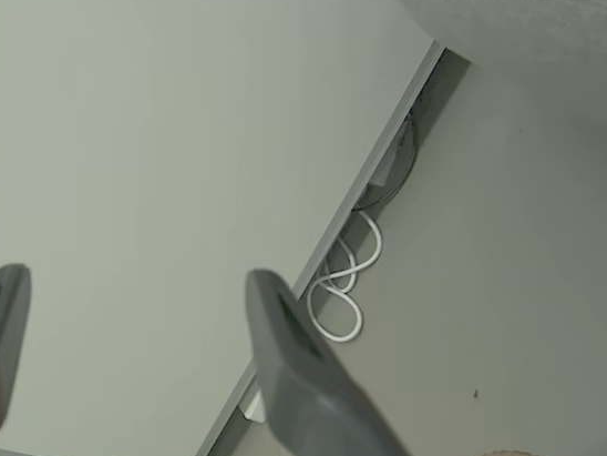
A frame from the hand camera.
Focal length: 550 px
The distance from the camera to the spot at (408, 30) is 0.76 metres.
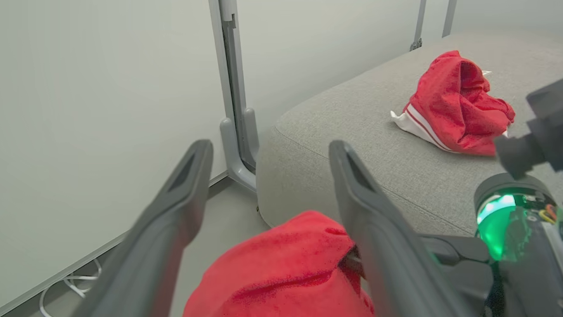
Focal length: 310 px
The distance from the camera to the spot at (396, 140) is 0.47 metres.
